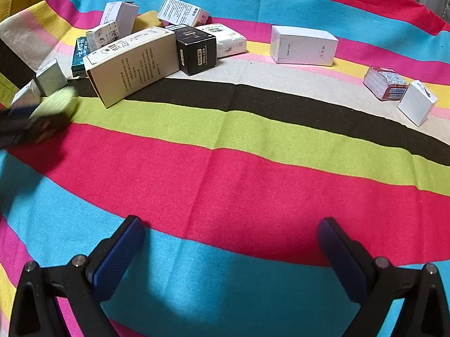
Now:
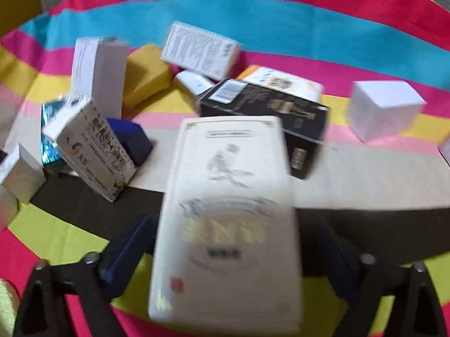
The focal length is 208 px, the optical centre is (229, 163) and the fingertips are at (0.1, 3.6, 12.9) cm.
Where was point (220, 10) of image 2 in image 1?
out of view
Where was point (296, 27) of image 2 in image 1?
[248, 2]
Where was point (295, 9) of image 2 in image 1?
out of view
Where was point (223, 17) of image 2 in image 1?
out of view
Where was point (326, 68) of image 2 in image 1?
[266, 27]
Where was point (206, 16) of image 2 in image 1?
out of view
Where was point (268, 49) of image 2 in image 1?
[227, 15]
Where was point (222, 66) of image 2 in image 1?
[191, 21]
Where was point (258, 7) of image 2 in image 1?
out of view
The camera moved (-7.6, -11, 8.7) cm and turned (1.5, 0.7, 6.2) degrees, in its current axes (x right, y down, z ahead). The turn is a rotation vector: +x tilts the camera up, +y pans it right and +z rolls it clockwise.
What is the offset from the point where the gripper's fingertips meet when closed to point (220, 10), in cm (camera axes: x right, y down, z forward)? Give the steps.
Same point in image 1: out of view, so can't triangulate
Depth ~ 18.1 cm
Right of the camera ~ -1.0 cm
Down from the camera ~ -16.7 cm
From the fingertips = (right, down, depth) - fingertips = (-1.0, -16.7, 18.1) - (0.1, 3.6, 12.9) = (-1.1, -20.3, 5.2) cm
Between the fingers? no
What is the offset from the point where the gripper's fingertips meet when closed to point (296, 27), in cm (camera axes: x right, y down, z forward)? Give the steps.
Same point in image 1: (248, 2)
Lens distortion: too large to triangulate
Depth ~ 19.5 cm
Right of the camera ~ 7.8 cm
Down from the camera ~ -15.8 cm
From the fingertips = (right, down, depth) - fingertips = (7.8, -15.8, 19.5) - (0.1, 3.6, 12.9) = (7.7, -19.4, 6.6) cm
Between the fingers? no
